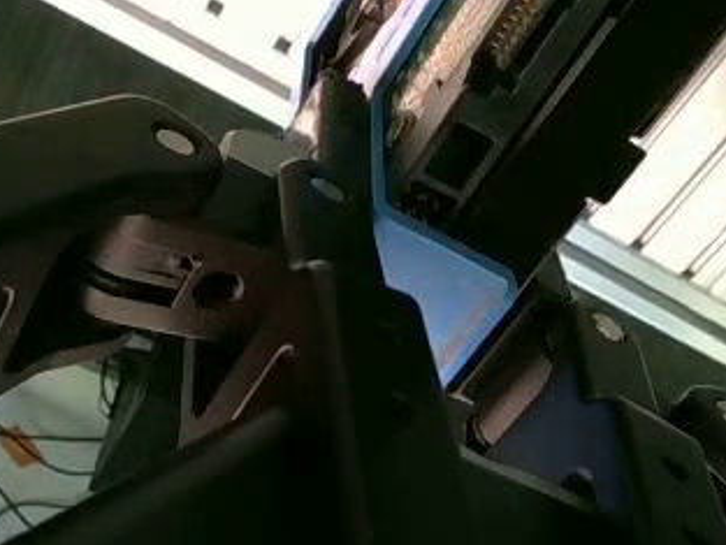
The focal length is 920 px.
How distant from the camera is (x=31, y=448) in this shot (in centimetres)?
155.2

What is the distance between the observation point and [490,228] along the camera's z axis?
0.451 feet

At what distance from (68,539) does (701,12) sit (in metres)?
0.101

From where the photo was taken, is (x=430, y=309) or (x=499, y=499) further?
(x=430, y=309)

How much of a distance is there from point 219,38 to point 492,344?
1.230 ft

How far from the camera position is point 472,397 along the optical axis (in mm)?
137

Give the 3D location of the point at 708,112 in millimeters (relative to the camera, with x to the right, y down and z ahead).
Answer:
(188, -87, 497)

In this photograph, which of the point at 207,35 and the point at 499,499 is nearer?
the point at 499,499

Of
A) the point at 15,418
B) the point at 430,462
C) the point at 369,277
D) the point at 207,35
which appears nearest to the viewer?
the point at 430,462

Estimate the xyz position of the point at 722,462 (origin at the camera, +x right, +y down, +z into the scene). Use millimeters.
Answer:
(45, 24, 117)

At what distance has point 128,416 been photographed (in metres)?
1.279

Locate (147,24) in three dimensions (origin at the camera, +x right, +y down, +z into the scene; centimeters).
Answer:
(-11.1, -12.8, 46.9)

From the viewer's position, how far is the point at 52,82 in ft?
4.385

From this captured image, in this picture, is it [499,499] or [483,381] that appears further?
[483,381]

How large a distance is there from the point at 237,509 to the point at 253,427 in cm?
1.0

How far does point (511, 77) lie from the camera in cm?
12.8

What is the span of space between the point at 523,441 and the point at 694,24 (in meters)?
0.060

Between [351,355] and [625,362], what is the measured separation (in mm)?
51

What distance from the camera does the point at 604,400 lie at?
11.0 centimetres

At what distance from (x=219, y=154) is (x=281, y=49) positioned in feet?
1.254

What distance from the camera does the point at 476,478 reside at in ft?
0.295

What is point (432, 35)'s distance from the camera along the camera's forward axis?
0.152 meters

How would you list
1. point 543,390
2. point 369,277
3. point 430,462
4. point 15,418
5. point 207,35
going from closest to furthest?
point 430,462, point 369,277, point 543,390, point 207,35, point 15,418
